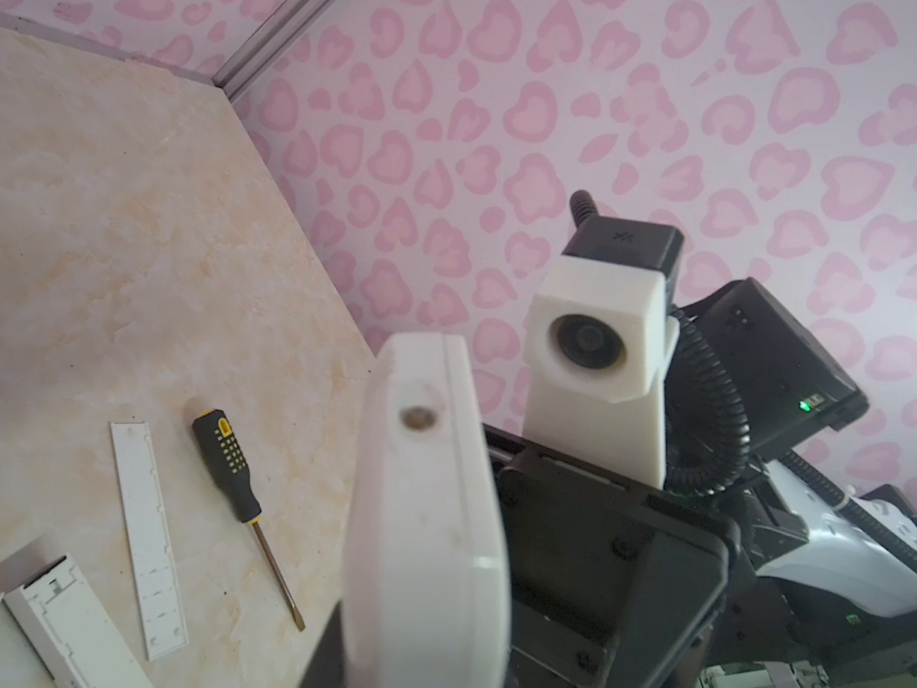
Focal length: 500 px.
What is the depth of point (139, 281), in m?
0.448
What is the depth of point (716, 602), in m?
0.143
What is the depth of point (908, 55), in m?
0.567
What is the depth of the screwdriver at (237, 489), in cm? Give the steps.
True span ≈ 18.6 cm
Opposite edges: (205, 413), (295, 626)
Span in the image = √((295 − 205)² + (626 − 413)²) = 231 px
Distance = focal length × true span / span in the image = 500 × 18.6 / 231 = 40.3 cm
